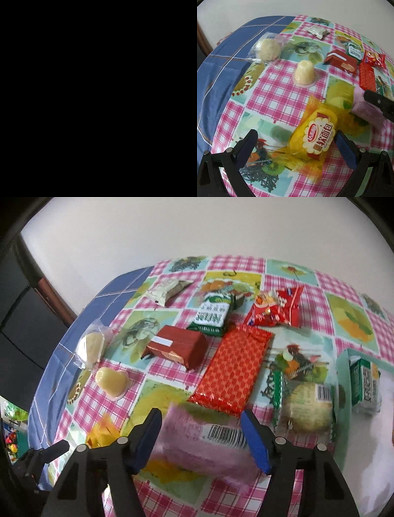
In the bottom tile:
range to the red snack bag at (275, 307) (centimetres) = 14.9
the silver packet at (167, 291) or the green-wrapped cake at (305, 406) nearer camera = green-wrapped cake
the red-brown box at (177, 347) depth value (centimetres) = 17.2
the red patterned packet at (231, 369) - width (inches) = 2.1
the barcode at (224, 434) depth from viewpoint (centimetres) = 10.6
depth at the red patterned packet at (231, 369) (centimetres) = 15.9
